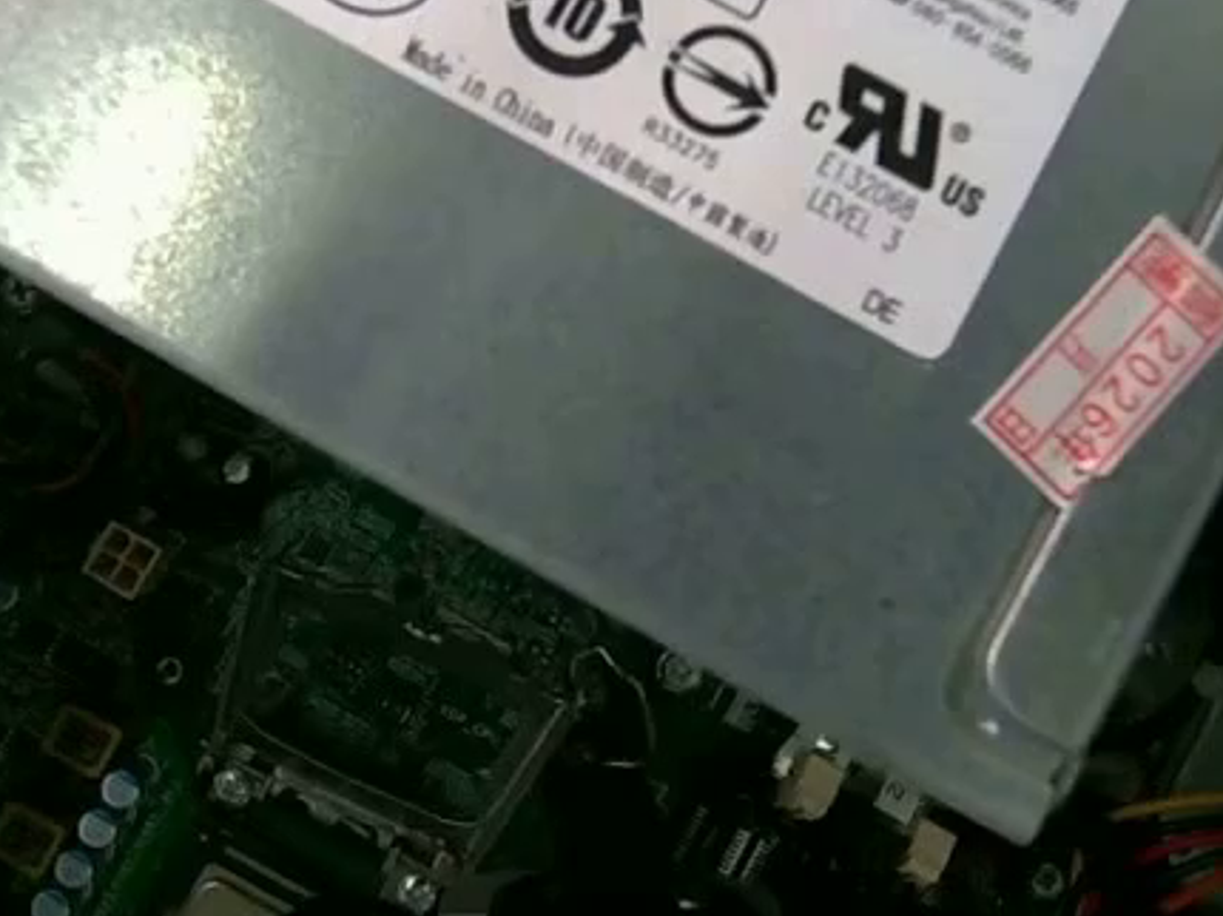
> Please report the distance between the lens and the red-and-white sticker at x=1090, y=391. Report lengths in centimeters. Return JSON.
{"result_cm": 5.8}
